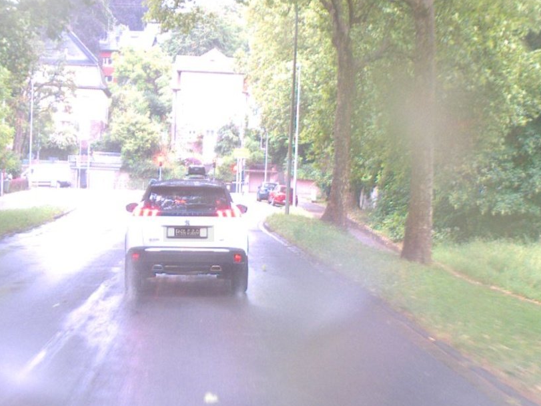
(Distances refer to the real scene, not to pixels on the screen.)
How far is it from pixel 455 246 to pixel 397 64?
9928mm

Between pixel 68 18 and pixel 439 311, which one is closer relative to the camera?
pixel 439 311

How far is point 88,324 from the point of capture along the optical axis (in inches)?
457

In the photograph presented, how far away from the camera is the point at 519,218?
49.1 metres

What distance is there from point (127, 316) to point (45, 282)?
1.18 m

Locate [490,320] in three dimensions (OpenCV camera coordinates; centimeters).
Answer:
(232, 118, 1145)

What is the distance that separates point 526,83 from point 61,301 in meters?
27.3

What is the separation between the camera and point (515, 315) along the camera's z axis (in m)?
11.8

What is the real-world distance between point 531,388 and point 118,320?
17.4 feet

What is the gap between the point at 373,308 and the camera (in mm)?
13648

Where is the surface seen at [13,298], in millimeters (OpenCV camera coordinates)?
(-3360, 1193, 13998)

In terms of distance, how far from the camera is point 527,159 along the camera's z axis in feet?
155

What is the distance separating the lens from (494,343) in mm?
9957

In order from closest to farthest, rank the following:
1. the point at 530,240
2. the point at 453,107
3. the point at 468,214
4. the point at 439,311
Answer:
the point at 439,311, the point at 453,107, the point at 530,240, the point at 468,214

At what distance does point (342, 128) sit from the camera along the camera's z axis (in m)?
37.7

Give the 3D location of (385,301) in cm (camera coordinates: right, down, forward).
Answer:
(154, 126, 1458)

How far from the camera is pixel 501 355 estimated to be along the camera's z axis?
9.35 m

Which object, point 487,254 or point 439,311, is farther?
point 487,254

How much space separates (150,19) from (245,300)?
27592 millimetres

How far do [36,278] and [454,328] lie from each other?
231 inches

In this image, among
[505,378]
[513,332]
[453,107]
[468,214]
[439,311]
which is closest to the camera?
[505,378]

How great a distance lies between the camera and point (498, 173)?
46.2 m

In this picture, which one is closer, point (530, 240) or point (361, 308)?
point (361, 308)
